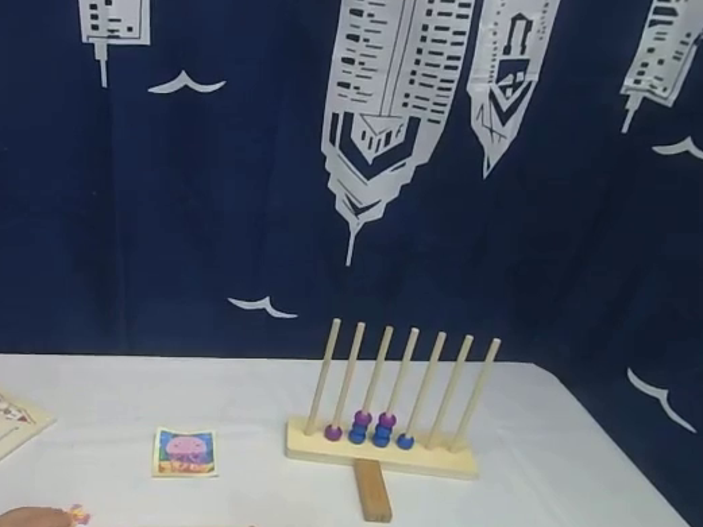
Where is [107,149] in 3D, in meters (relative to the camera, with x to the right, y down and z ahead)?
(-0.253, -0.133, 0.640)

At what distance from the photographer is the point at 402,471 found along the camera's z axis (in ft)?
2.282

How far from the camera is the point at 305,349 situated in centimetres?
87.5

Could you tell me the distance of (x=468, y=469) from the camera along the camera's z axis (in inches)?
28.38

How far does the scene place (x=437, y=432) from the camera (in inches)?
28.78

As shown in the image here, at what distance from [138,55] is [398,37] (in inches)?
10.02

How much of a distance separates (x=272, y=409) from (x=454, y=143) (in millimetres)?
392

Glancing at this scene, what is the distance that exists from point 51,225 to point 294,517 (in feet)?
1.388

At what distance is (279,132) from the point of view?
69.7 centimetres

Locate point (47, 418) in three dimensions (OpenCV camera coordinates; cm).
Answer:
(-33.1, 19.0, 66.1)

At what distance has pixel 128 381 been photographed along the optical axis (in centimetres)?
75.2

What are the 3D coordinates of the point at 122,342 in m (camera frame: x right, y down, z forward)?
(-0.287, 0.110, 0.773)

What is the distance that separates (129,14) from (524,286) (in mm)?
581

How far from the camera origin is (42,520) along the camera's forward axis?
504mm

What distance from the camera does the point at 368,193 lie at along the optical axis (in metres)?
0.745

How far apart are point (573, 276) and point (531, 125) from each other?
228 millimetres

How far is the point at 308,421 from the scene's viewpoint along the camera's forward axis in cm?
71.7
